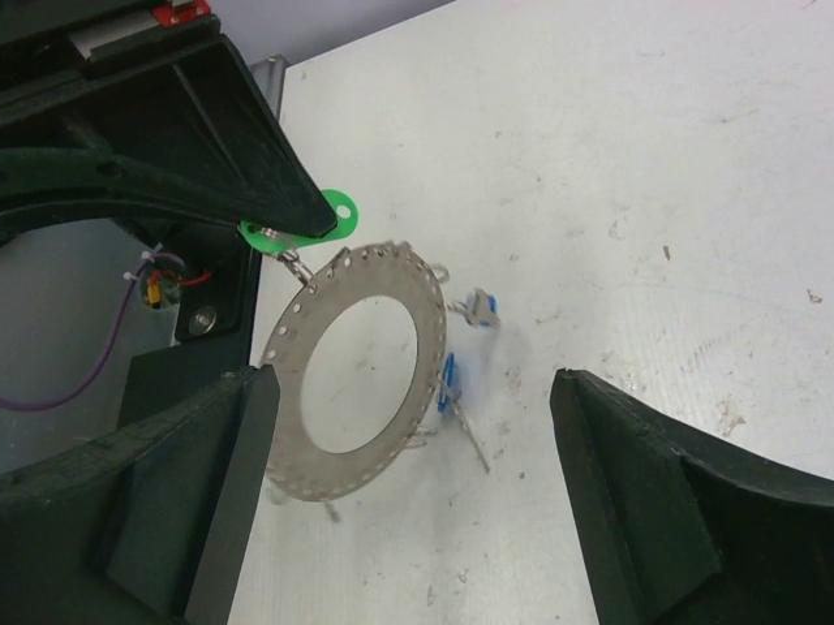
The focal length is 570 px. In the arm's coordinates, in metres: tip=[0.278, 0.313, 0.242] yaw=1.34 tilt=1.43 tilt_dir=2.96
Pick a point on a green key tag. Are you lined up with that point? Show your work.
Green key tag: at (271, 246)
Going straight down, the gripper lands at: (554, 533)
Error right in the picture ≈ -0.065 m
Error up in the picture ≈ 0.074 m
Picture right, in the arm's axes = (cos(yaw), sin(yaw)) = (cos(1.34), sin(1.34)) = (0.229, 0.973)
Picture up, in the arm's axes = (-sin(yaw), cos(yaw)) = (-0.973, 0.229)
Move = error right × picture right + error up × picture up = -0.065 × (0.229, 0.973) + 0.074 × (-0.973, 0.229) = (-0.087, -0.046) m
Target = tip + move = (0.278, 0.313) + (-0.087, -0.046) = (0.191, 0.267) m
Distance to move = √((-0.087)² + (-0.046)²) = 0.098 m
Lined up (within 0.02 m)? 0.098 ≥ 0.02, so no
